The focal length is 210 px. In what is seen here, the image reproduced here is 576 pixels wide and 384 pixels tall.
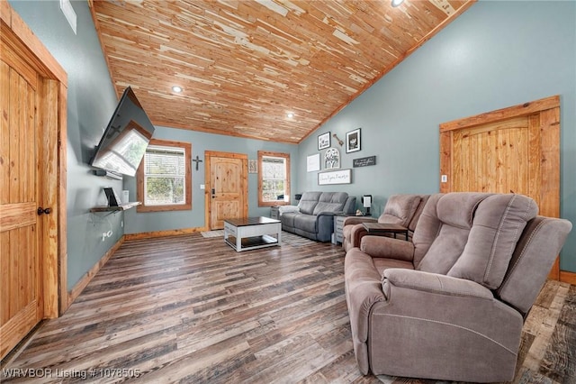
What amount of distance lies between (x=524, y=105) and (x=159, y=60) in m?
4.86

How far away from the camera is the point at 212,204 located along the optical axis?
5254mm

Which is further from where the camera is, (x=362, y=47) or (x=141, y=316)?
(x=362, y=47)

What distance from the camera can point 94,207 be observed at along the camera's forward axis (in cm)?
242

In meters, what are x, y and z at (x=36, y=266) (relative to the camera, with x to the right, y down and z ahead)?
(-1.91, 0.56, 1.56)

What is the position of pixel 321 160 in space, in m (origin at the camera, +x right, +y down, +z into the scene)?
(0.89, -0.85, 5.45)

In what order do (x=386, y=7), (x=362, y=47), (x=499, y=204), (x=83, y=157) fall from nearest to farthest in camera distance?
(x=499, y=204) < (x=83, y=157) < (x=386, y=7) < (x=362, y=47)

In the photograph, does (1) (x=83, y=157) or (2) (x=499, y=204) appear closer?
(2) (x=499, y=204)

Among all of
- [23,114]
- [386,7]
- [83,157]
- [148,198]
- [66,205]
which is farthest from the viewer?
[148,198]

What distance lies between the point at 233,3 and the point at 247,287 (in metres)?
3.26

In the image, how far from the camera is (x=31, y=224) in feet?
4.93

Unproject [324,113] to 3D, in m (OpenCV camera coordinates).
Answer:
(0.89, -1.93, 5.05)

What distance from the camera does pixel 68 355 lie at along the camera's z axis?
50.0 inches

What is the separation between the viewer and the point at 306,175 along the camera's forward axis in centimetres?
603

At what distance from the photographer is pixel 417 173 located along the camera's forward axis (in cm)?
344

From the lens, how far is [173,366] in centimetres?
120

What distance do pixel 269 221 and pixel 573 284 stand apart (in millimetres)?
3721

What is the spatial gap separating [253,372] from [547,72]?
399 centimetres

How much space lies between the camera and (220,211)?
5355mm

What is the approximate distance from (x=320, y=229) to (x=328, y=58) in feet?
9.71

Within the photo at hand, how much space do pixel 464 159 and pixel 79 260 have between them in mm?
4934

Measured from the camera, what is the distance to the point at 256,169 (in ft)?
19.1
